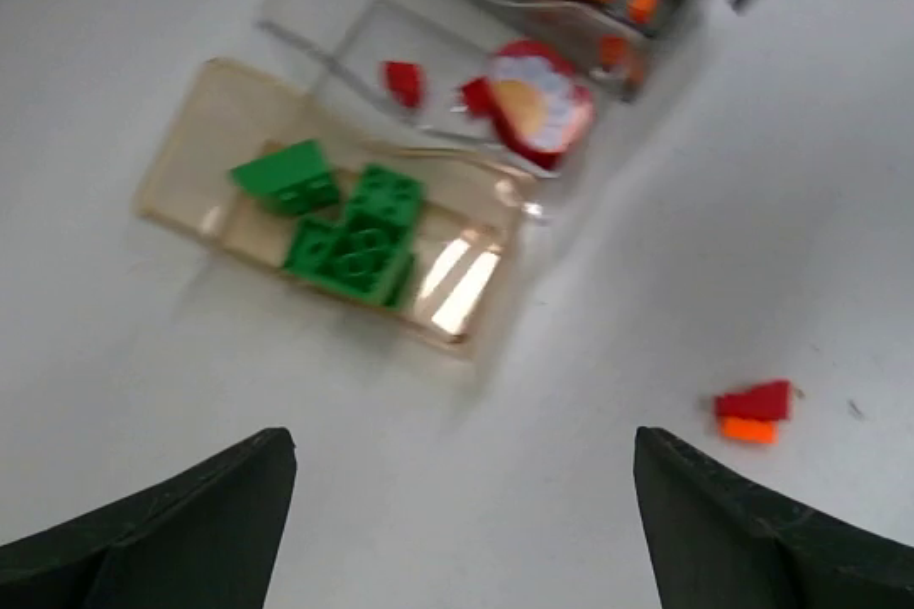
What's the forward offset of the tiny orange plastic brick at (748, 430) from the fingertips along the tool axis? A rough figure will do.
I'd say 9 cm.
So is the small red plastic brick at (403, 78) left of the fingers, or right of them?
It's left for the small red plastic brick at (403, 78).
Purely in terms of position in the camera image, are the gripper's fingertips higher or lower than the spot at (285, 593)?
In the camera image, the gripper's fingertips appear higher than the spot at (285, 593).
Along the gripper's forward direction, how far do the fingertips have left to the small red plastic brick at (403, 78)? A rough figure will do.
Approximately 25 cm.
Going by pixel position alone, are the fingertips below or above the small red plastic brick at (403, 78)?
In the camera image, the fingertips are below the small red plastic brick at (403, 78).
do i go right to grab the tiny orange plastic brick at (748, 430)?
Yes.
